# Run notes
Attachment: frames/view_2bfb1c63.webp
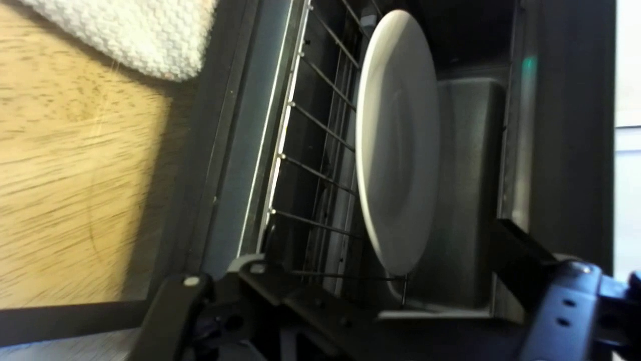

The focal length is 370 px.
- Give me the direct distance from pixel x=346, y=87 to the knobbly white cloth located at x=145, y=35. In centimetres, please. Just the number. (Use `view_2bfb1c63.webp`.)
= 17.5
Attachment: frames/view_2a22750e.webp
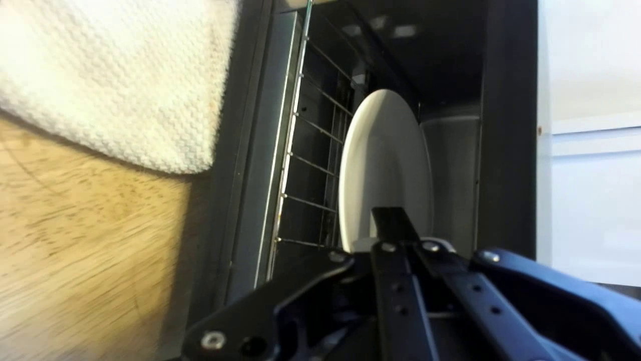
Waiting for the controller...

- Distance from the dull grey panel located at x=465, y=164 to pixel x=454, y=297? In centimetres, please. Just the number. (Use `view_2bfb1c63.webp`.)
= 12.7
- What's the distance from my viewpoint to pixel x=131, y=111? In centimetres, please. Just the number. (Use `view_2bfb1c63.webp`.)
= 18.3
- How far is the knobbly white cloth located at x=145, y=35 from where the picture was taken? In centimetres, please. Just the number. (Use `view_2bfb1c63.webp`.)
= 17.2
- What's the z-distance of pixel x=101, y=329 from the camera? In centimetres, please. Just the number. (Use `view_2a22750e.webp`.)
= 20.2
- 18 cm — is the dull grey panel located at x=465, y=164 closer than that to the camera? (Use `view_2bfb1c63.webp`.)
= no
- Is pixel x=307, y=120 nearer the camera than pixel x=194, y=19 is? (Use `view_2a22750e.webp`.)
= no
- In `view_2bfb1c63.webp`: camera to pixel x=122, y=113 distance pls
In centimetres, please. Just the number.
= 17.9
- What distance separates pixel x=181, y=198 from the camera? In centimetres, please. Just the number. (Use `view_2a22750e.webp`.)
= 24.3
